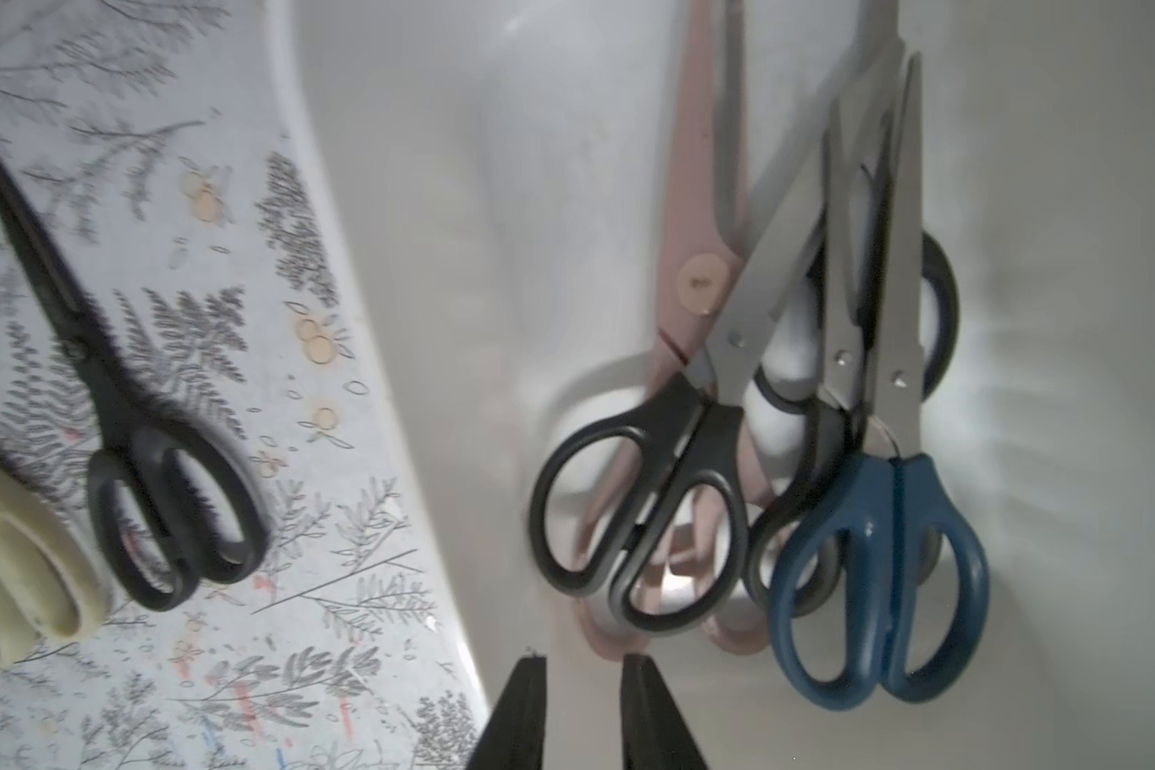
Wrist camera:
The true length of the dark blue handle at (854, 509), not its pixel size, is 6 cm.
To grasp the dark blue handle at (854, 509), the gripper must open about 3 cm.
